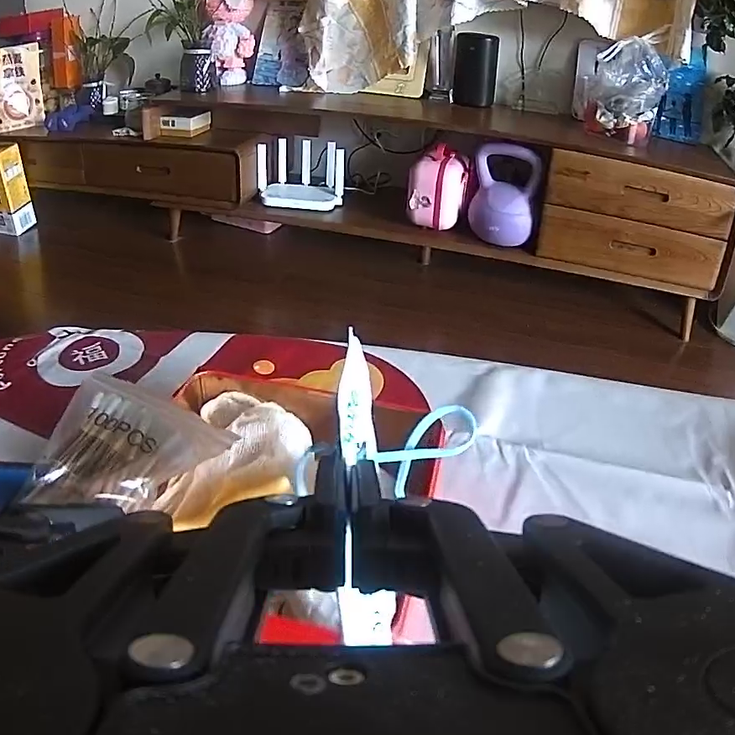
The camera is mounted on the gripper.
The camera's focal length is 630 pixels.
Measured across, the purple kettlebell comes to 0.5 ft.
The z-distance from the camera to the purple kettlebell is 5.1 ft.
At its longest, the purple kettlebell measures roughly 0.9 ft.
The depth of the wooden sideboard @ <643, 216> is 4.6 ft.
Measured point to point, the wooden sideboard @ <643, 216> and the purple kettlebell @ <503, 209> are 1.2 ft apart.
